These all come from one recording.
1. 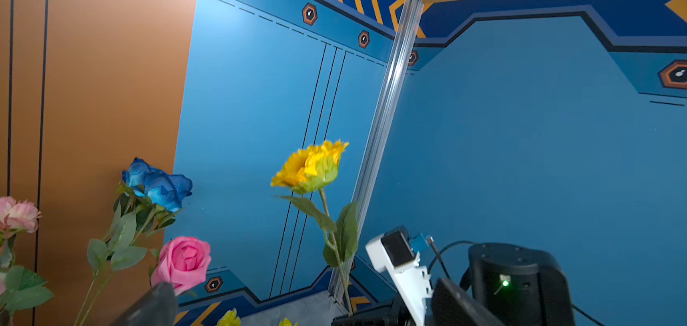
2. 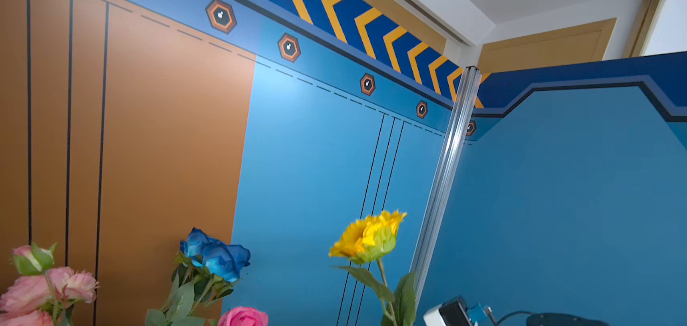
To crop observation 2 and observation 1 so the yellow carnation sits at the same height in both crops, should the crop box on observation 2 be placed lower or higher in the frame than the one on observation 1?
lower
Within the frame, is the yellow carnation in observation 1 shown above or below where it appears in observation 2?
above
